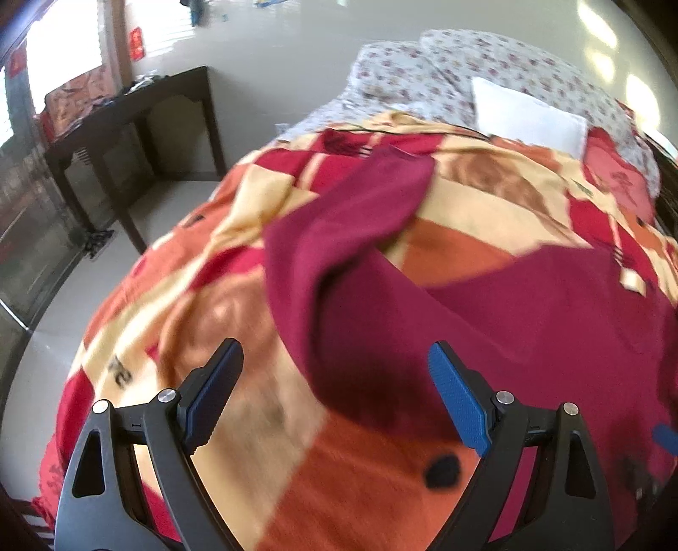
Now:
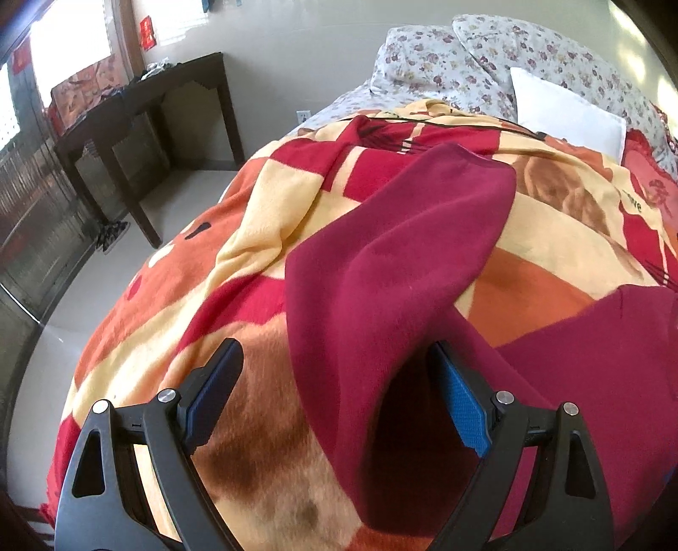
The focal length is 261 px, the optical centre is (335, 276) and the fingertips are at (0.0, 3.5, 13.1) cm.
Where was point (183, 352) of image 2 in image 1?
[186, 298]
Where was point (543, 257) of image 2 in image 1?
[466, 225]
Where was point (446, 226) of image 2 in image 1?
[378, 203]
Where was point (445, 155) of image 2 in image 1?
[385, 155]
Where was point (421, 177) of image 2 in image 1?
[366, 172]
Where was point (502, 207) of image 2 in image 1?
[421, 188]
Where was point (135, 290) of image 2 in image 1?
[140, 269]
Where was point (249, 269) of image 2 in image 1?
[236, 242]
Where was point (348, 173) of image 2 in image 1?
[313, 174]
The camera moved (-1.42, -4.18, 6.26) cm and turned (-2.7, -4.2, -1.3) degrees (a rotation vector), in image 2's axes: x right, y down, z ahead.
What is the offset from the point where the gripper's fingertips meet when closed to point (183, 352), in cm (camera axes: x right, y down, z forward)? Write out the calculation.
In image 1: (186, 298)
Lens distortion: too large to triangulate
Estimated depth ≈ 14.0 cm
Right of the camera ≈ -9.6 cm
Down from the camera ≈ 4.8 cm
Offset = (right, down, depth) − fingertips = (-9.6, 4.8, 14.0) − (0.0, 3.5, 13.1) = (-9.6, 1.3, 0.9) cm
Would closing now pinch that exact spot? no
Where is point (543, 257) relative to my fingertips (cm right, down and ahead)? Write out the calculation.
In image 1: (466, 225)
Lens distortion: too large to triangulate
Estimated depth ≈ 14.7 cm
Right of the camera ≈ 15.4 cm
Down from the camera ≈ -1.4 cm
Offset = (right, down, depth) − fingertips = (15.4, -1.4, 14.7) − (0.0, 3.5, 13.1) = (15.4, -4.9, 1.6) cm
Would closing now pinch that exact spot? no
